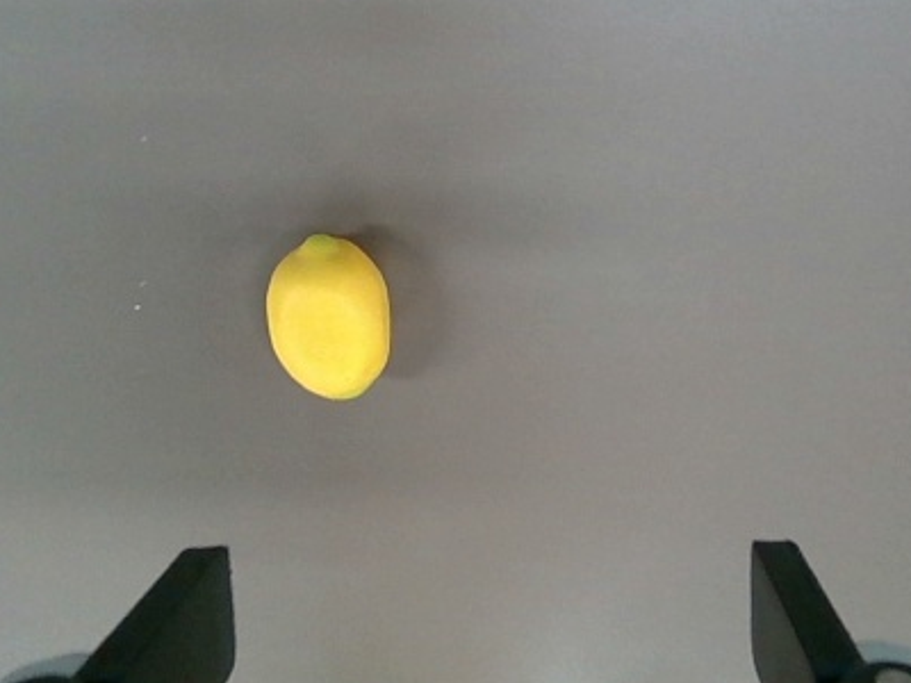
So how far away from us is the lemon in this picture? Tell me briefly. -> Close to 44.5 cm.
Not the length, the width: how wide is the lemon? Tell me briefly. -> Close to 6.1 cm.
